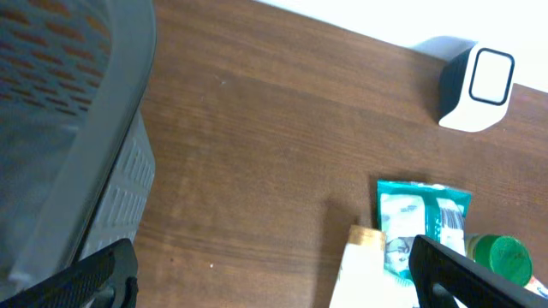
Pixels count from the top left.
Operator: How far ahead of the fingertips, in the direction they point, is the tube @ column 364, row 265, in centimetres?
Robot: ~19.2 centimeters.
Operator: up or down in the picture so the gripper points at the tube @ column 364, row 265
Robot: Down.
Operator: Relative to the hand, does the tube @ column 364, row 265 fall on the left or right?
Robot: Right.
